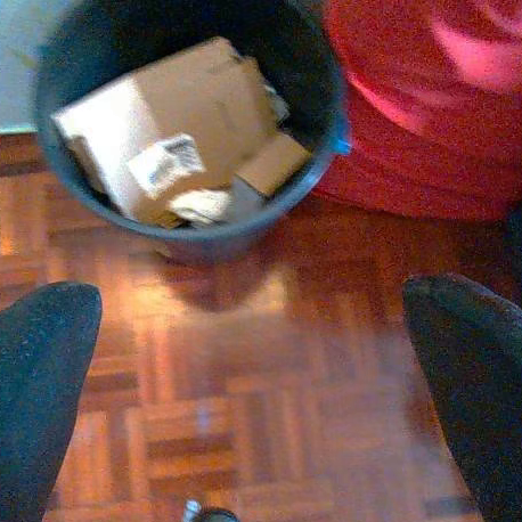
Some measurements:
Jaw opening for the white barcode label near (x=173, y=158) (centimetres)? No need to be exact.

around 5 cm

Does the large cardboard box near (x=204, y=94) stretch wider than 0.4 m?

no

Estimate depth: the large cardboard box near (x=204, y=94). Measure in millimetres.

around 566 mm

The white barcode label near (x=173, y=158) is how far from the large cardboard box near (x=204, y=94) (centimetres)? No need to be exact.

around 9 cm

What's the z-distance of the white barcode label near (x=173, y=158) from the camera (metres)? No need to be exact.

around 0.60 m

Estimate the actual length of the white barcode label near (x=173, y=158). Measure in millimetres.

around 91 mm

